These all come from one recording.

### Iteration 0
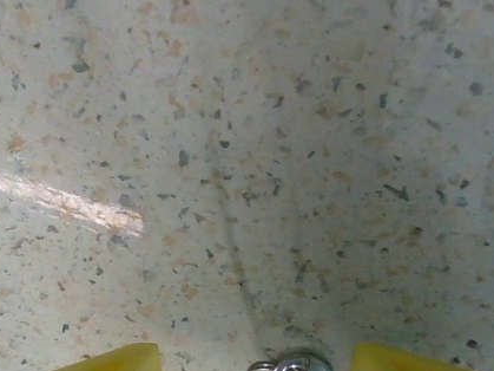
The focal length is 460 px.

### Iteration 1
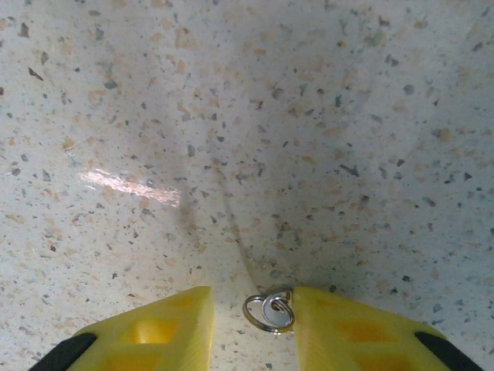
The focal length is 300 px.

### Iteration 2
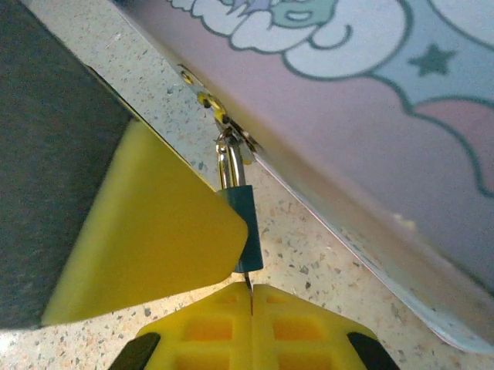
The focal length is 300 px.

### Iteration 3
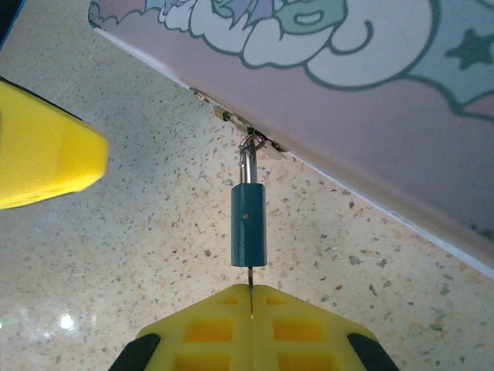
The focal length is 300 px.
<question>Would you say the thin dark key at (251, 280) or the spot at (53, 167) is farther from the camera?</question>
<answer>As for the thin dark key at (251, 280) and the spot at (53, 167), the farther away is the spot at (53, 167).</answer>
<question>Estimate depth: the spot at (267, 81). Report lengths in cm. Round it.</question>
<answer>Measured from the camera, the spot at (267, 81) is 6 cm away.</answer>
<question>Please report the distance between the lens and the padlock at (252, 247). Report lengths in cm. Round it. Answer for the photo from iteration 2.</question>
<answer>The distance between the camera and the padlock at (252, 247) comes out to 9 cm.</answer>
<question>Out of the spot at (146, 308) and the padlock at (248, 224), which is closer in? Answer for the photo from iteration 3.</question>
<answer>Weighing the spot at (146, 308) against the padlock at (248, 224) for camera distance, the nearer is the padlock at (248, 224).</answer>
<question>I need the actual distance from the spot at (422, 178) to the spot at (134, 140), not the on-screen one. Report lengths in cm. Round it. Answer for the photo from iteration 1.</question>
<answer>Straight-line distance, the spot at (422, 178) to the spot at (134, 140): 8 cm.</answer>
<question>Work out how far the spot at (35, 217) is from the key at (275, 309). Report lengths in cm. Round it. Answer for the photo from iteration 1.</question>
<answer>distance from the spot at (35, 217) to the key at (275, 309) is roughly 8 cm</answer>
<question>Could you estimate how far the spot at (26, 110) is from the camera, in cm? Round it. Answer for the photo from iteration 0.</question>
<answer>The spot at (26, 110) appears at a camera distance of 9 cm.</answer>
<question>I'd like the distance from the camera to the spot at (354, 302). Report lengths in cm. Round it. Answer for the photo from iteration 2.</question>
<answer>The spot at (354, 302) lies at roughly 10 cm from the camera.</answer>
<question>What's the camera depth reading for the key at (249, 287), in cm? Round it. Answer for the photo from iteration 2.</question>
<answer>The depth of the key at (249, 287) is 9 cm.</answer>
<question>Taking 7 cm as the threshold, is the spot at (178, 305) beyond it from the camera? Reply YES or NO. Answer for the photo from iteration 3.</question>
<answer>YES.</answer>
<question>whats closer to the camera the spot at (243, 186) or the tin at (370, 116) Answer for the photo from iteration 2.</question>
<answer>The spot at (243, 186) and the tin at (370, 116) differ in depth, and the closer of them is the tin at (370, 116).</answer>
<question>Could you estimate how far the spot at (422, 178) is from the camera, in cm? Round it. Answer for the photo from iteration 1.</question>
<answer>Seen from the camera, the spot at (422, 178) lies at a depth of 8 cm.</answer>
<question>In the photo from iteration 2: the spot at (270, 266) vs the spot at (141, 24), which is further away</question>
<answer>From the camera's viewpoint, the farther of the spot at (270, 266) and the spot at (141, 24) is the spot at (270, 266).</answer>
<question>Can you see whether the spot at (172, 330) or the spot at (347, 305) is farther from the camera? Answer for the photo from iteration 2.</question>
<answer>Of the two, the spot at (172, 330) and the spot at (347, 305), the farther is the spot at (347, 305).</answer>
